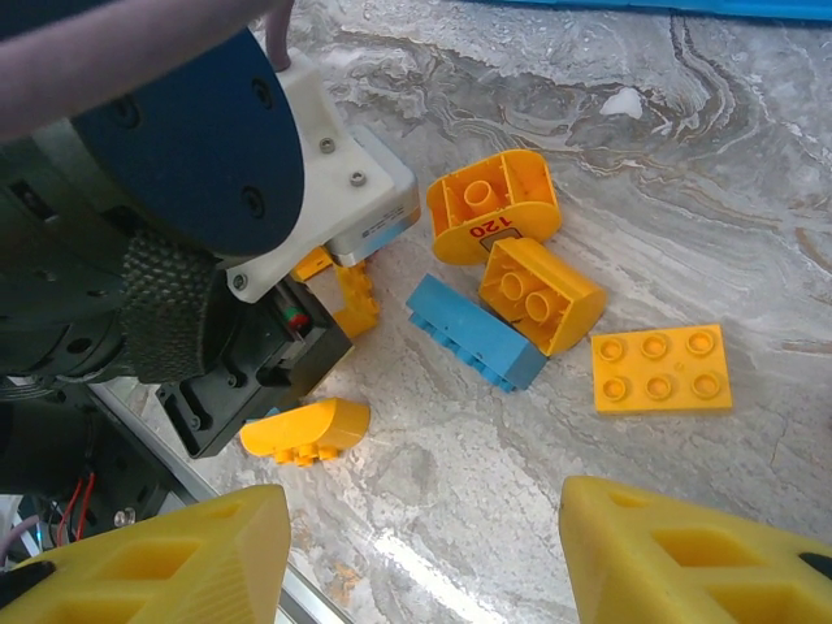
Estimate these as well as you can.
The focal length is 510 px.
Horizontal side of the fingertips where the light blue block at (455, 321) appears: right
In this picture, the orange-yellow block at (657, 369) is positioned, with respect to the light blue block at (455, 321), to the right.
